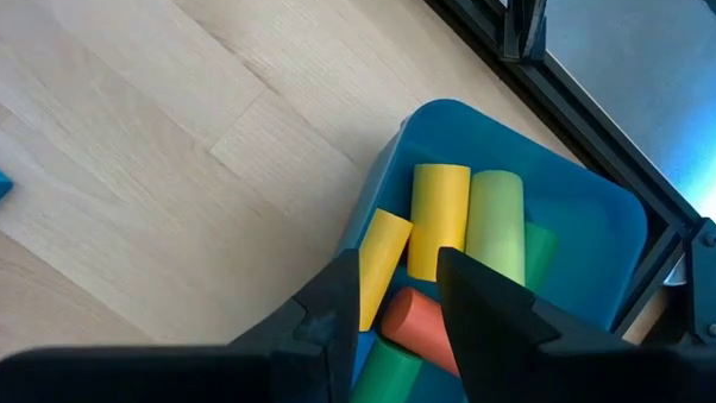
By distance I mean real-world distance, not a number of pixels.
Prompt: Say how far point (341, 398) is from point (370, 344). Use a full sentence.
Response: Point (370, 344) lies at a distance from point (341, 398) of about 0.135 meters.

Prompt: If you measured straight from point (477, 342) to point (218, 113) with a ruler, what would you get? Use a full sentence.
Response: Between point (477, 342) and point (218, 113), the distance is 0.177 meters.

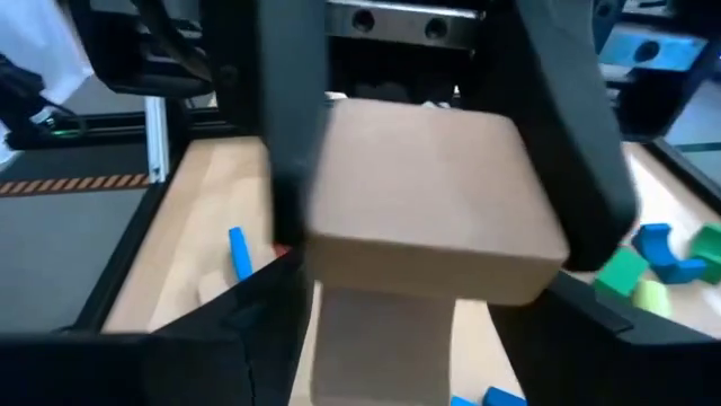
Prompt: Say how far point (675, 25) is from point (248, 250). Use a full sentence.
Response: Point (248, 250) lies at a distance from point (675, 25) of about 0.412 meters.

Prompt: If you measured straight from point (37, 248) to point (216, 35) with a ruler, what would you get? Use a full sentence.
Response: Between point (37, 248) and point (216, 35), the distance is 0.507 meters.

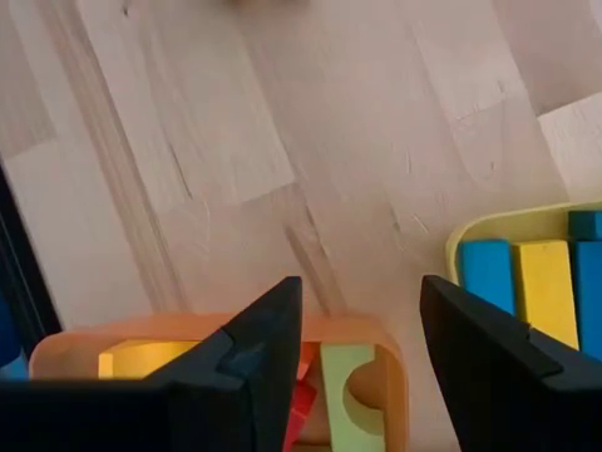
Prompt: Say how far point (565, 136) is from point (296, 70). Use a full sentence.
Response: Point (296, 70) lies at a distance from point (565, 136) of about 0.159 meters.

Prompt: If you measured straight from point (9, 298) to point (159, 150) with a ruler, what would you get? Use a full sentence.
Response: Between point (9, 298) and point (159, 150), the distance is 0.147 meters.

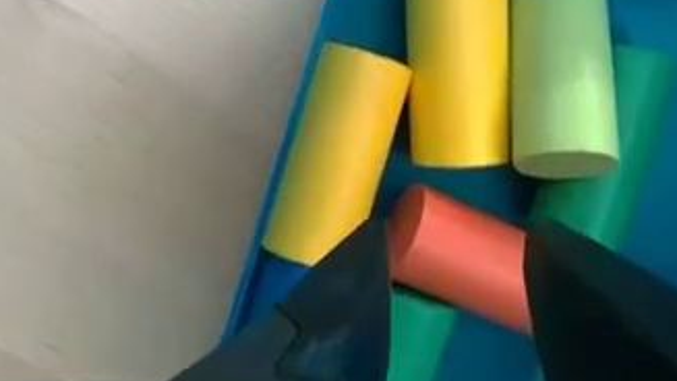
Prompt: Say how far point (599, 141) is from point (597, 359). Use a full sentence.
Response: Point (597, 359) lies at a distance from point (599, 141) of about 0.112 meters.

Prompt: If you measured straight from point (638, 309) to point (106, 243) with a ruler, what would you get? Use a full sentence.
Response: Between point (638, 309) and point (106, 243), the distance is 0.168 meters.

